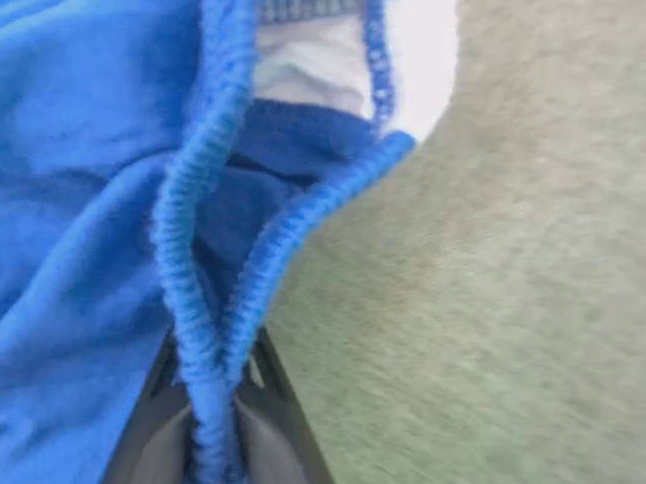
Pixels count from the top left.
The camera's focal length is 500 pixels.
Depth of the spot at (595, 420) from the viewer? I'd say 12.5 cm.
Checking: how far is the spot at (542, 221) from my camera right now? 12.9 cm.
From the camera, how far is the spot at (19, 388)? Roughly 9.4 cm.
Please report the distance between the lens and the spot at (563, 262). 12.8 cm.
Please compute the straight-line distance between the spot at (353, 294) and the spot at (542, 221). Around 4.7 cm.
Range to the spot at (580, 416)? Roughly 12.5 cm.
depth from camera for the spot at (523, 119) That's 13.2 cm.
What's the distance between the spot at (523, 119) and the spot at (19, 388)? Estimated: 13.2 cm.
